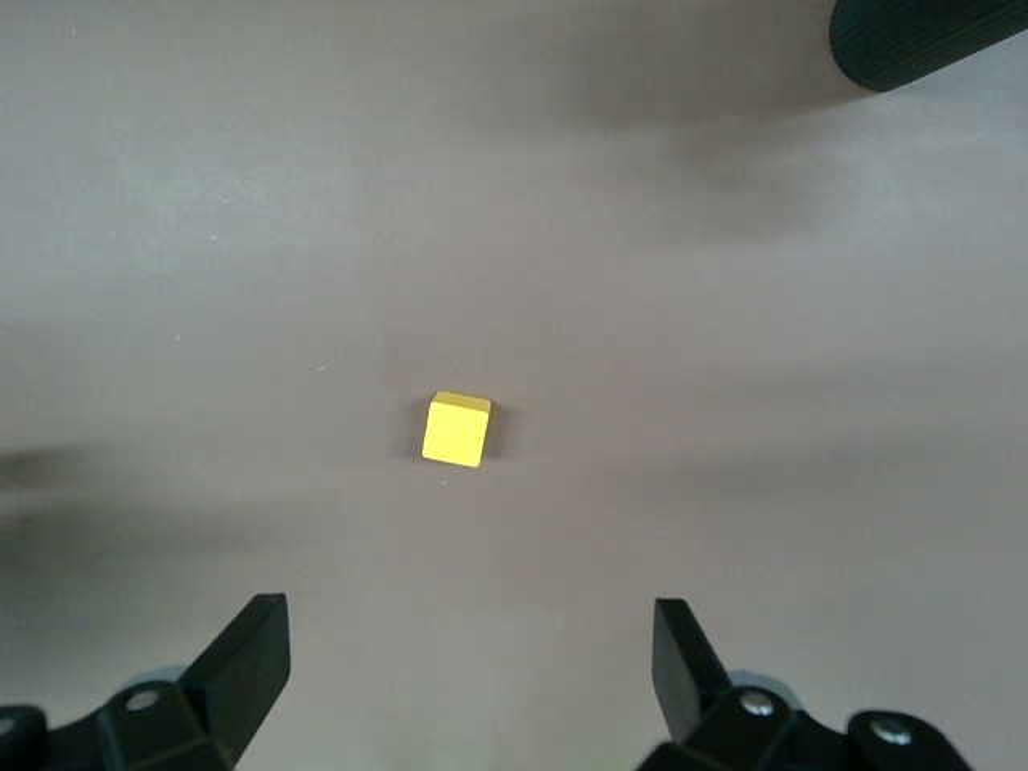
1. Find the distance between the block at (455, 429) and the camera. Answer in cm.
52.3 centimetres
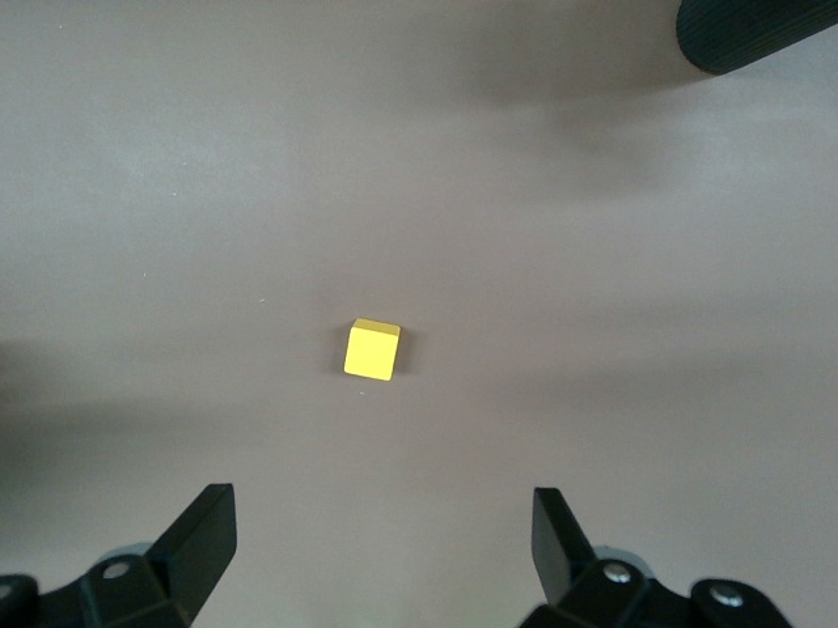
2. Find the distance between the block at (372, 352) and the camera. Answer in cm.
52.3 centimetres
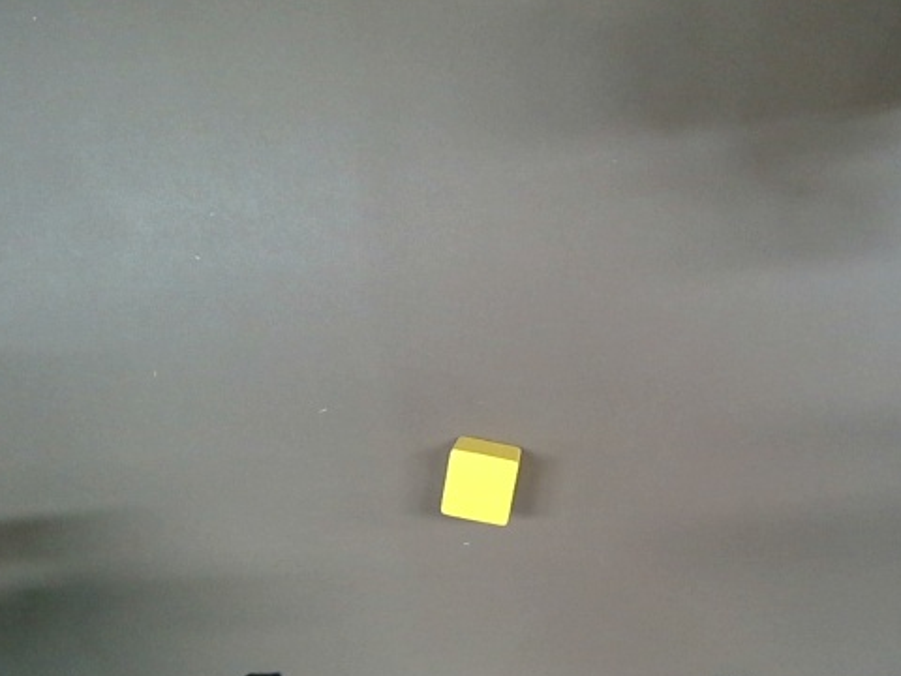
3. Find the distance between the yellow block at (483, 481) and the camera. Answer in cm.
52.4 centimetres
